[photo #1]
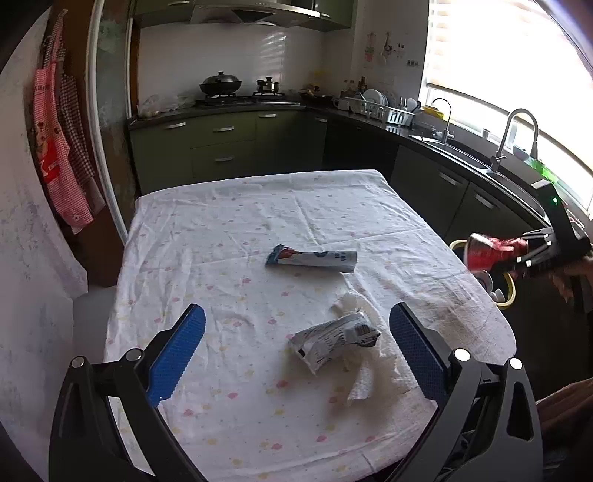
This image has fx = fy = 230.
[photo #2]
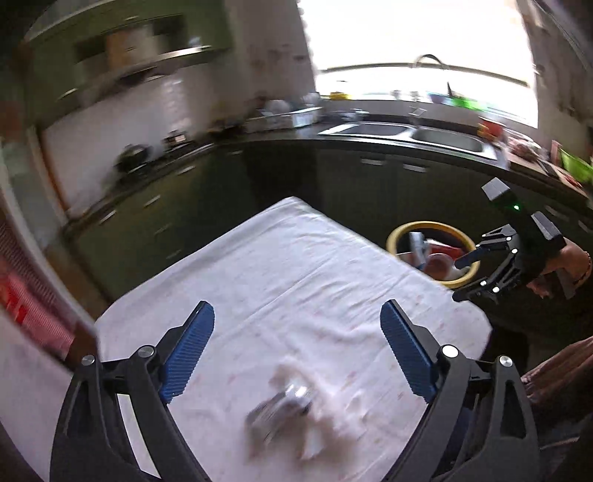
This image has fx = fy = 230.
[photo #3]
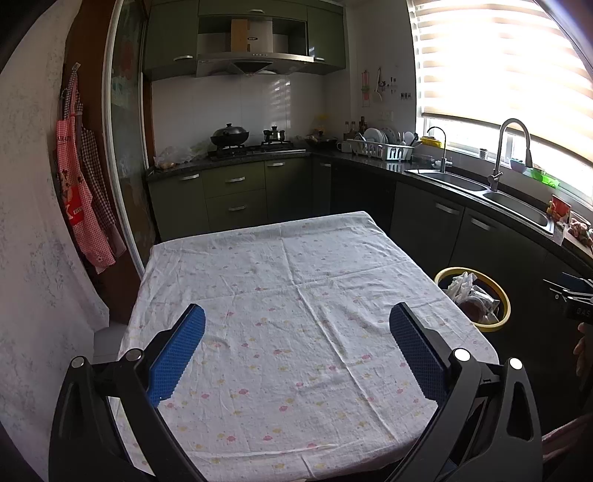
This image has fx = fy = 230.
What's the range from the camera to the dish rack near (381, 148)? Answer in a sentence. The depth is 131.0 cm.
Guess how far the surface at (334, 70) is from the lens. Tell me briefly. Roughly 166.8 cm.
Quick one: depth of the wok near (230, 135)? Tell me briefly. Around 151.9 cm.
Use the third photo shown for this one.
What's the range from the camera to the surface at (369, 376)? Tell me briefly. Estimated at 24.5 cm.
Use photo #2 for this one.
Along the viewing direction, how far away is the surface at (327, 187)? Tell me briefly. 108.7 cm from the camera.
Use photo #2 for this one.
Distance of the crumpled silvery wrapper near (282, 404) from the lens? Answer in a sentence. The crumpled silvery wrapper near (282, 404) sits about 21.2 cm away.
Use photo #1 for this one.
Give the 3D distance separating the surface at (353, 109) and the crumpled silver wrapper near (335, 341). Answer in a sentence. It comes to 162.9 cm.
